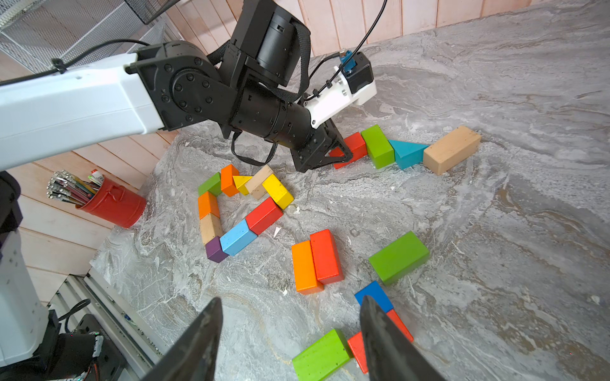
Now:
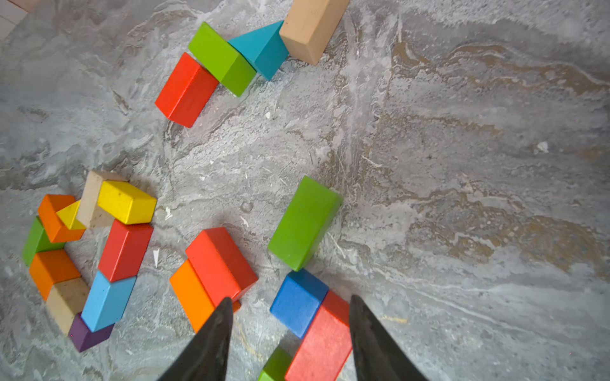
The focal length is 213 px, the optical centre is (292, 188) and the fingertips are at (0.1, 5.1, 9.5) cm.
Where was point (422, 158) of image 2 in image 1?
[497, 263]
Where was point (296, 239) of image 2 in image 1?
[386, 267]
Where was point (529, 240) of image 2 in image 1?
[567, 356]
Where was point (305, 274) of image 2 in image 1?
[379, 293]
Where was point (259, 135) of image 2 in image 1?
[381, 196]
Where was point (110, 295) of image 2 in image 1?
[244, 236]
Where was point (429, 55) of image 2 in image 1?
[523, 205]
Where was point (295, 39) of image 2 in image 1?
[433, 158]
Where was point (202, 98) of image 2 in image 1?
[352, 159]
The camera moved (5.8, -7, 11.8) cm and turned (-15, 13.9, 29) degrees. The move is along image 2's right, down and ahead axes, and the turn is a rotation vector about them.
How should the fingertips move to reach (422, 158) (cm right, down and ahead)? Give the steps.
Same point in image 1: (497, 263)
Lens distortion: small, but non-square pixels can throw off triangulation
Depth: about 15.7 cm
Right of the camera = (x - centre x) * depth / focal length = (422 - 292) * 15.7 / 213 = 9.6 cm
Down from the camera = (y - centre y) * depth / focal length = (158 - 188) * 15.7 / 213 = -2.2 cm
Offset = (right, down, depth) - fingertips = (9.6, -2.2, 15.7) - (0.1, 5.1, 9.5) = (9.5, -7.3, 6.2) cm
Would closing now pinch that exact spot? no
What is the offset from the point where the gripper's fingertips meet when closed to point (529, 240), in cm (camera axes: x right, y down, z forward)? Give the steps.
Same point in image 1: (567, 356)
Lens distortion: small, but non-square pixels can throw off triangulation
Depth: about 13.3 cm
Right of the camera = (x - centre x) * depth / focal length = (529 - 292) * 13.3 / 213 = 14.8 cm
Down from the camera = (y - centre y) * depth / focal length = (240 - 188) * 13.3 / 213 = 3.2 cm
Offset = (right, down, depth) - fingertips = (14.8, 3.2, 13.3) - (0.1, 5.1, 9.5) = (14.7, -1.9, 3.8) cm
Would closing now pinch that exact spot? no
